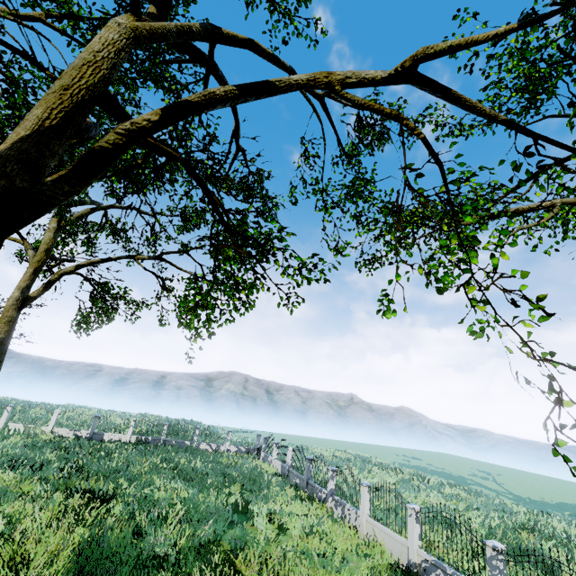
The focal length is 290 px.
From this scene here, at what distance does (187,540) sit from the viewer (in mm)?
11133

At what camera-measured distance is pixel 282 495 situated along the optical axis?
17938 millimetres

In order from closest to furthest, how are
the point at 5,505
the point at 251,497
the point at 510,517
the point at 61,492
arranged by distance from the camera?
the point at 5,505, the point at 61,492, the point at 251,497, the point at 510,517

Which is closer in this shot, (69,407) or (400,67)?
(400,67)

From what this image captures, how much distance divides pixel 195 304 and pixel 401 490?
24.4 m

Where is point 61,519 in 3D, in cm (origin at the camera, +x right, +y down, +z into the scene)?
(-834, 854, 1062)

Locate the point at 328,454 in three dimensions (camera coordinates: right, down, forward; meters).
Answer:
(5.46, 22.14, 38.41)

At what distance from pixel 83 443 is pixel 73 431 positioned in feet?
11.5

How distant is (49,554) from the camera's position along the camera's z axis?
8773 mm

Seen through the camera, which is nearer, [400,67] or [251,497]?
[400,67]

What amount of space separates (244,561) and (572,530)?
24.7 m

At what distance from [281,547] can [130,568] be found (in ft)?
20.0

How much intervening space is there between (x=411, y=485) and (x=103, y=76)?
1367 inches

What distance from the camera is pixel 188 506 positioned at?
546 inches

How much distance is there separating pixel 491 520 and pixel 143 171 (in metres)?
27.3

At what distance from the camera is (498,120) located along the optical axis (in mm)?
5684

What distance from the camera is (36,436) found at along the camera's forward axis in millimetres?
24094

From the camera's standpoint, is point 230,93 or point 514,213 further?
point 514,213

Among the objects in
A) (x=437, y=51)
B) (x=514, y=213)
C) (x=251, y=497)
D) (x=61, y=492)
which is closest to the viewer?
(x=437, y=51)

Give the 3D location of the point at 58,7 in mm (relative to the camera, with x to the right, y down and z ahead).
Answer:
(-9053, -11080, 11383)

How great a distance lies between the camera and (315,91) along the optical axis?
497 inches

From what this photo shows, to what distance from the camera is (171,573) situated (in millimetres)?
8469

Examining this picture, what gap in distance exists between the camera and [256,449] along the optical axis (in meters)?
30.0
